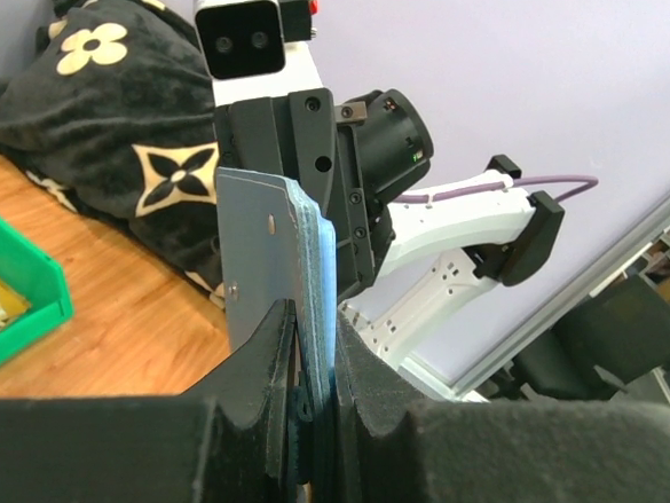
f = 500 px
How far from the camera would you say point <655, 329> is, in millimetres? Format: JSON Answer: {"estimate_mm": 2275}
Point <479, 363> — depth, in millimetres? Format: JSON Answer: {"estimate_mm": 962}
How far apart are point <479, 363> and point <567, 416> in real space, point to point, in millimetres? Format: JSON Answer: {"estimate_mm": 986}
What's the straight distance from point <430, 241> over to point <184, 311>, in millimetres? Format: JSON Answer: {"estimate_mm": 435}
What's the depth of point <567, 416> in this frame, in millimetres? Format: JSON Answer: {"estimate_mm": 34}
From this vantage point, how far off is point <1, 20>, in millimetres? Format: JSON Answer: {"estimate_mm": 773}
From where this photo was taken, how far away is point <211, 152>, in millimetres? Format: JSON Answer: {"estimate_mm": 712}
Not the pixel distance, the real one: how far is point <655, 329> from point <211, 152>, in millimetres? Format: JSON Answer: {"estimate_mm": 2313}
